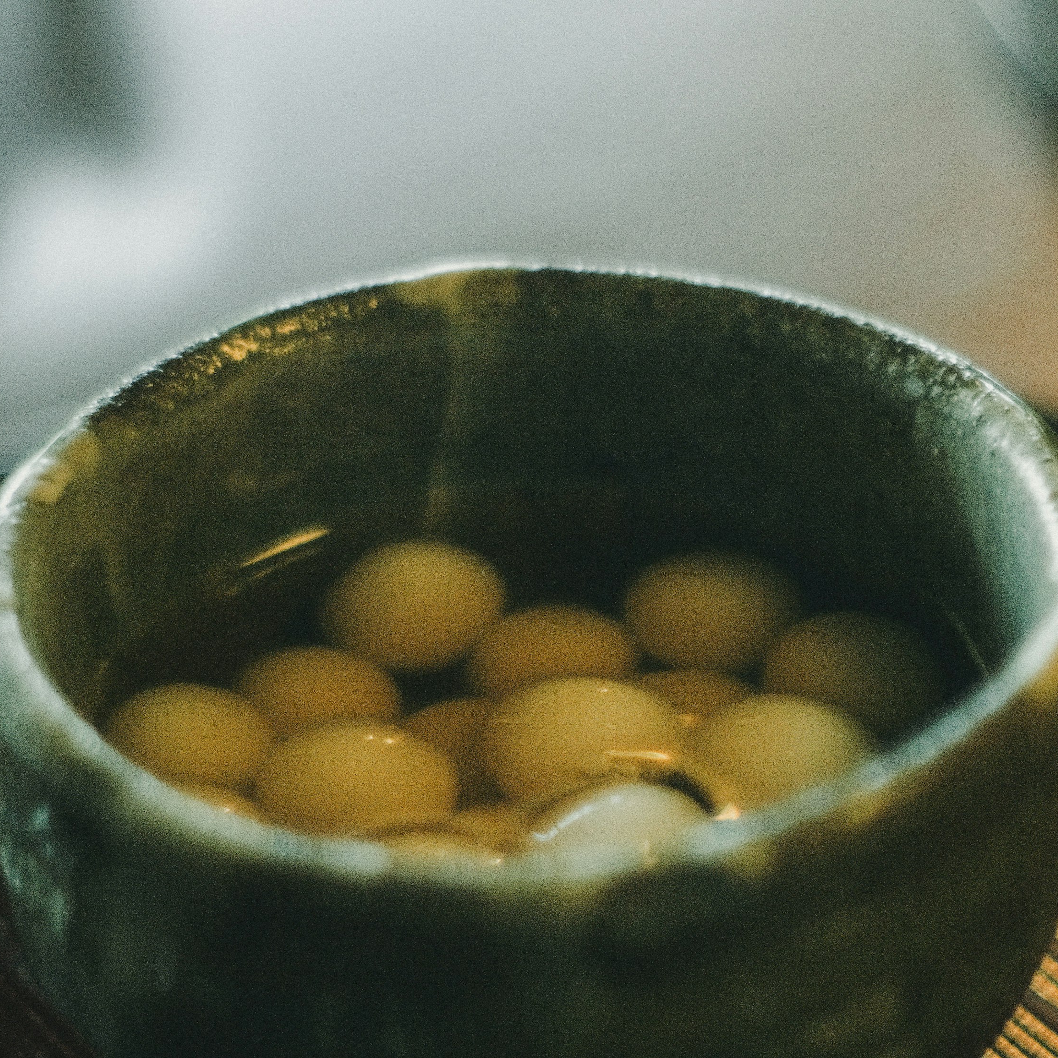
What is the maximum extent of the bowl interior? 4.4 in end to end.
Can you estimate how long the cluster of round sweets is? Best guess, 3.7 in.
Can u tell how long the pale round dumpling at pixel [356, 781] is Roughly 0.9 in.
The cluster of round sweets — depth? 10.7 in.
